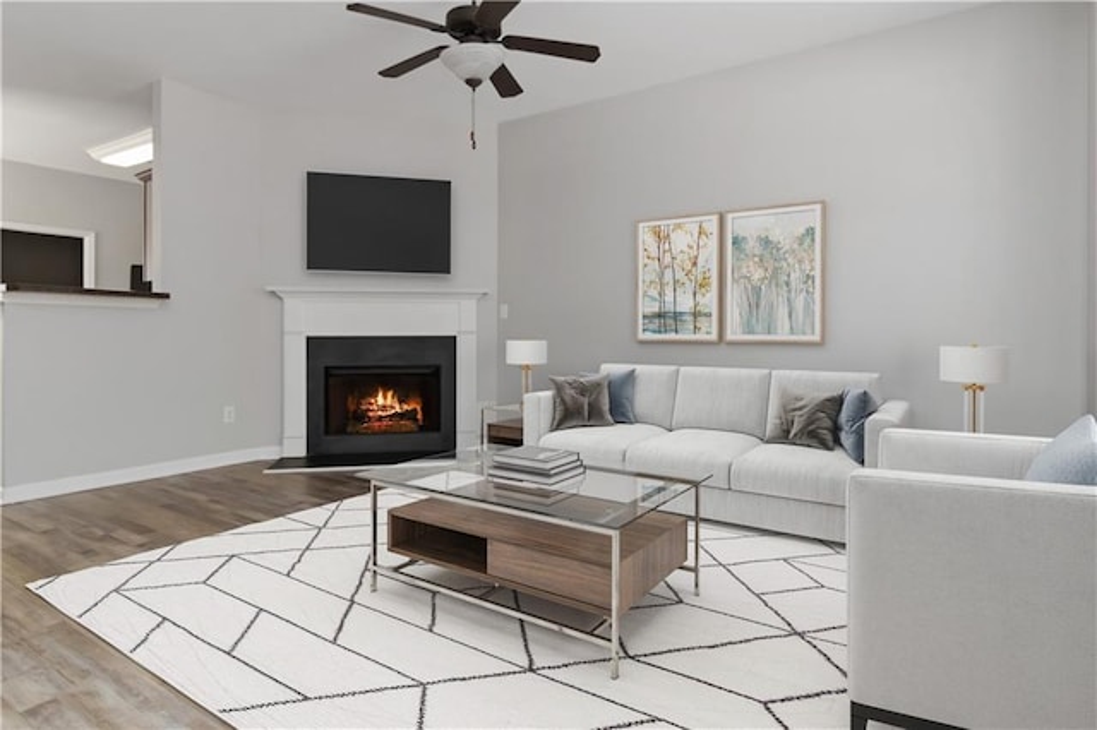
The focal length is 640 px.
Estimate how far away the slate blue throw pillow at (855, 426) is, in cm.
327.0
